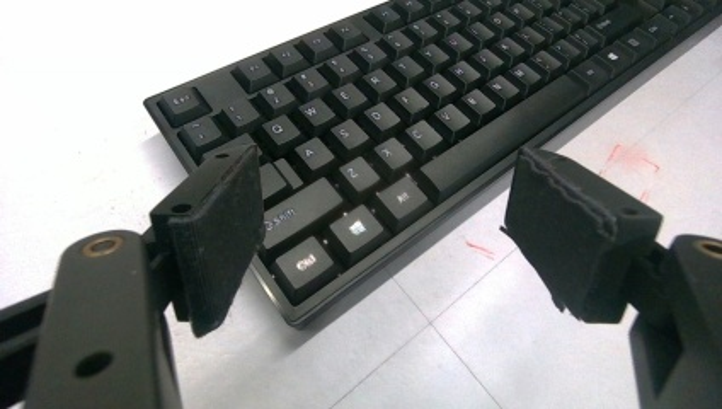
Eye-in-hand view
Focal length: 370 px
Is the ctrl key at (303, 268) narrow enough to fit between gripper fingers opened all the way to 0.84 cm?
No
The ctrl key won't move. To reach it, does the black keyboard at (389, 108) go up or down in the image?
Down
